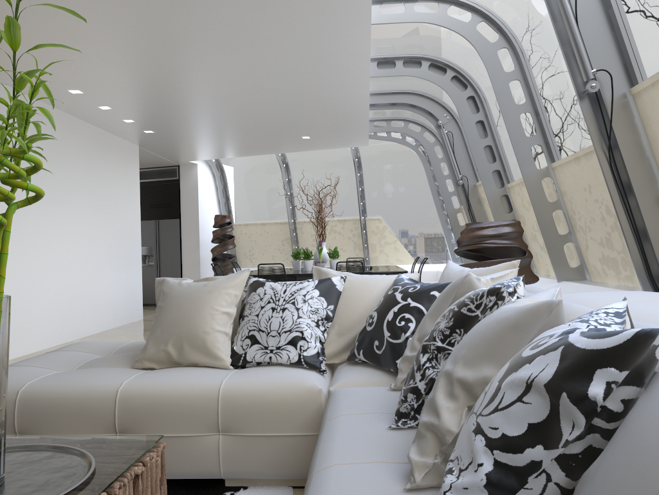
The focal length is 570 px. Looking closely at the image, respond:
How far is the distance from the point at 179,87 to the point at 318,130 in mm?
2861

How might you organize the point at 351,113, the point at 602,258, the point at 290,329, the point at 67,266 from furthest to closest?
the point at 351,113 > the point at 67,266 > the point at 602,258 > the point at 290,329

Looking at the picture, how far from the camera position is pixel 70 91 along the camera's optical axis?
6366mm

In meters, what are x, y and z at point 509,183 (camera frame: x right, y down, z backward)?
(2.03, -0.72, -6.43)

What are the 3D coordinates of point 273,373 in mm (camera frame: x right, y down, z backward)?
(-256, 578, -2622)

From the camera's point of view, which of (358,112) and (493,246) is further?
(358,112)

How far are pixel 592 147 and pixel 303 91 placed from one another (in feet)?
11.8

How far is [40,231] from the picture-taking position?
6622 millimetres

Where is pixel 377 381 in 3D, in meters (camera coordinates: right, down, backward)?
(0.21, 0.58, -2.49)

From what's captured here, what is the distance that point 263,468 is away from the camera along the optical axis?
8.06ft

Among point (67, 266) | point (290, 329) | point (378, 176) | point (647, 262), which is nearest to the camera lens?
point (290, 329)

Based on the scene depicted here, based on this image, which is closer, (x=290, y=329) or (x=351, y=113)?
(x=290, y=329)

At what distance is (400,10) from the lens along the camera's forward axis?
528cm

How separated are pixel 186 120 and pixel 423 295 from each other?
6134mm

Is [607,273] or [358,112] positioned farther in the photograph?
[358,112]

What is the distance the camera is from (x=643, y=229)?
11.1ft

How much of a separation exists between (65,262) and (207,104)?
2653 millimetres

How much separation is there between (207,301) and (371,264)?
30.2 ft

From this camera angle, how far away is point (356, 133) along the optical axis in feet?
29.6

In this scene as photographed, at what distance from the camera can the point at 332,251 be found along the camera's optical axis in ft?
29.0

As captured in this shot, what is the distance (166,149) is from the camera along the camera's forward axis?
32.8 ft

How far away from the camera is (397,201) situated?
11.5m

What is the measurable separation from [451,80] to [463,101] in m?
0.31
